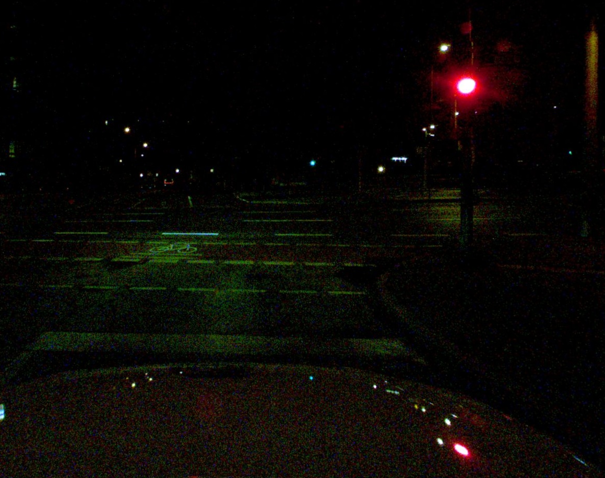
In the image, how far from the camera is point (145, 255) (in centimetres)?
951

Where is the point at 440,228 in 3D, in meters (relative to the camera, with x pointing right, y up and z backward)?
(3.81, 0.36, -15.50)

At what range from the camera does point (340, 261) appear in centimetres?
963

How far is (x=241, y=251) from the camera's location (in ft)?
34.5

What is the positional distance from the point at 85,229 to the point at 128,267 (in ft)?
21.1

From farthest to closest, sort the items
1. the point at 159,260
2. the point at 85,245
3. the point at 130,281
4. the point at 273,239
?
the point at 273,239, the point at 85,245, the point at 159,260, the point at 130,281

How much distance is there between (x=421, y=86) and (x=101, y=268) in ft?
154

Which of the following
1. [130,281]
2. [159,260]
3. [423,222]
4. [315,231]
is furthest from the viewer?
[423,222]

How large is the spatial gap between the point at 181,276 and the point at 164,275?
27 cm

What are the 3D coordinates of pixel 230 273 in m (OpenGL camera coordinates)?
(-1.15, -0.55, -8.13)

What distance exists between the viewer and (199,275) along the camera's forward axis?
7.85 m

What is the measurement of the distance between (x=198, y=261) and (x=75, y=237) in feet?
15.3

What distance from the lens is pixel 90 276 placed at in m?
7.45

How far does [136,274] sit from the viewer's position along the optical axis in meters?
7.77

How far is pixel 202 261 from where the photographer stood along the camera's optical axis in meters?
9.08

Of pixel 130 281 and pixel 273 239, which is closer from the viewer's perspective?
pixel 130 281

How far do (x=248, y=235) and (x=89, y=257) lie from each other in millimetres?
4809

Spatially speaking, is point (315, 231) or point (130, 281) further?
point (315, 231)

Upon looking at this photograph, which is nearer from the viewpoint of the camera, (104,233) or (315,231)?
(104,233)

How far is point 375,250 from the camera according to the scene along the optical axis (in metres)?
11.1

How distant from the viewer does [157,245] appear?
10867 mm

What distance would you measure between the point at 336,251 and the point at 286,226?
14.9 ft

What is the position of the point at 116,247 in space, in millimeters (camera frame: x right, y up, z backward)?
(-3909, -237, -10318)
